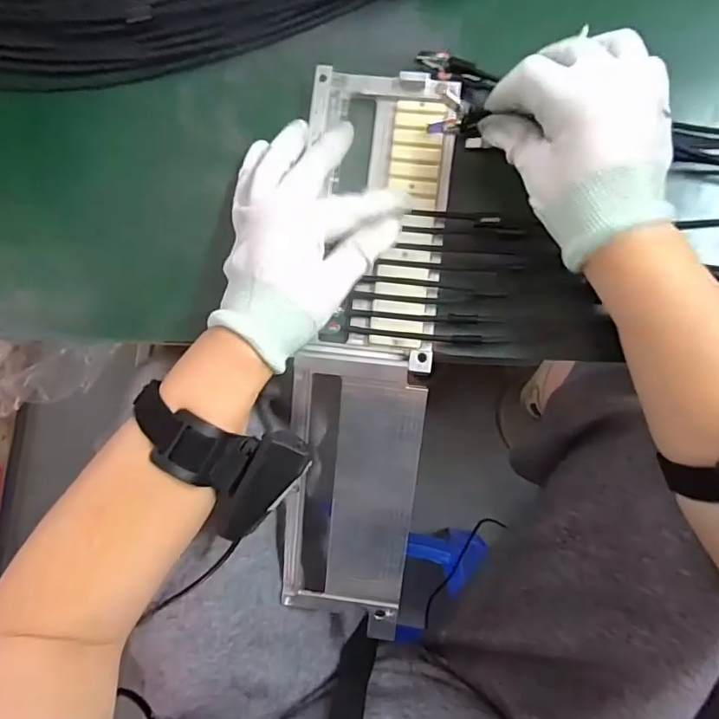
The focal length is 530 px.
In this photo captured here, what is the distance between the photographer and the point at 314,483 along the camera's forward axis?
0.370m

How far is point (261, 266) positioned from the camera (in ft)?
0.993

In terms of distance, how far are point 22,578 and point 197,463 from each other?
0.112 meters

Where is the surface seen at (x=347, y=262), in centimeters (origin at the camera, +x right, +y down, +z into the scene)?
(-0.7, -5.8, 31.9)

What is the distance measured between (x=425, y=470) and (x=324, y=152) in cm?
84.3

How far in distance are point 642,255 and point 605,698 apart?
302 mm

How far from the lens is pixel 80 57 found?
385mm

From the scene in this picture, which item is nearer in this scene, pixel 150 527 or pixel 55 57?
pixel 150 527

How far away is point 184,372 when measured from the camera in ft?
1.003

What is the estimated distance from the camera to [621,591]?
354mm

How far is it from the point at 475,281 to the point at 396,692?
31.5 centimetres

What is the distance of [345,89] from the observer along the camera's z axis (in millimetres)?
367

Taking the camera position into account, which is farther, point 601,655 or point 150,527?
point 601,655

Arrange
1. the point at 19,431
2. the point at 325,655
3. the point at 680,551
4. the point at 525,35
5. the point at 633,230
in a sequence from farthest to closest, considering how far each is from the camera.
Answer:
the point at 19,431
the point at 325,655
the point at 525,35
the point at 680,551
the point at 633,230

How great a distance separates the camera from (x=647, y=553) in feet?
1.144

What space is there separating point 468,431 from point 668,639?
0.723 m

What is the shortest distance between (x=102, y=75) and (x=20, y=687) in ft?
1.280

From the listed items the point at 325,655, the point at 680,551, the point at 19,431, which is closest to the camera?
the point at 680,551

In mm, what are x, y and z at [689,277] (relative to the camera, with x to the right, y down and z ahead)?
(170, -42, 271)

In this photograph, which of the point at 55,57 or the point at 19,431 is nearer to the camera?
the point at 55,57

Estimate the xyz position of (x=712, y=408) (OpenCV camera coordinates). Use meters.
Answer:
(0.182, 0.025, 0.271)

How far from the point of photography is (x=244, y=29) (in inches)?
14.94

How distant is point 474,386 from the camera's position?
1.049 meters
